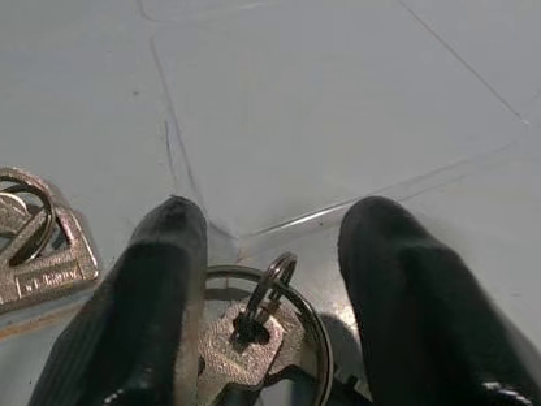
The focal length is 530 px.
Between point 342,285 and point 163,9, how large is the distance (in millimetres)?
144

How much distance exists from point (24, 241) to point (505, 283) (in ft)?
0.369

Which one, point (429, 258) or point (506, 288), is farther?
point (506, 288)

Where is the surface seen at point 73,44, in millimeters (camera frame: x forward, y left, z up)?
(189, 72, 58)

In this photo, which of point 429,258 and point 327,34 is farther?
point 327,34

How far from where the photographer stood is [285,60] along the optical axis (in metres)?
0.191

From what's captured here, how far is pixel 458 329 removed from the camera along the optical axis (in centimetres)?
6.7

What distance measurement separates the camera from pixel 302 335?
112 millimetres

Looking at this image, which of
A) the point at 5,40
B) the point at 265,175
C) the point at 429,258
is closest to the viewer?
the point at 429,258

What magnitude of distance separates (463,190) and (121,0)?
15.5 centimetres

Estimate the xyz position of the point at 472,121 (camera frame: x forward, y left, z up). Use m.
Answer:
(0.174, -0.064, 0.026)

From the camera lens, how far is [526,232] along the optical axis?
0.141 metres

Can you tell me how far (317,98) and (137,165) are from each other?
65 millimetres

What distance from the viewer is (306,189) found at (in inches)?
5.75

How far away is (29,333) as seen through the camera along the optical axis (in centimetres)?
11.2

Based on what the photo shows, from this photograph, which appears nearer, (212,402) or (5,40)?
(212,402)

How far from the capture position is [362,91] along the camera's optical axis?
0.181 meters

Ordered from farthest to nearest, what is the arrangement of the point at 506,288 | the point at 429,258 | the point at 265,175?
the point at 265,175
the point at 506,288
the point at 429,258

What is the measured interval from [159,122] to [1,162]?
0.046 m

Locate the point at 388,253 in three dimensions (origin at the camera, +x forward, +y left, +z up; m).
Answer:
(0.085, -0.018, -0.008)

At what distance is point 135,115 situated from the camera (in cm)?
16.3

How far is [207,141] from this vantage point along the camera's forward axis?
0.157 metres
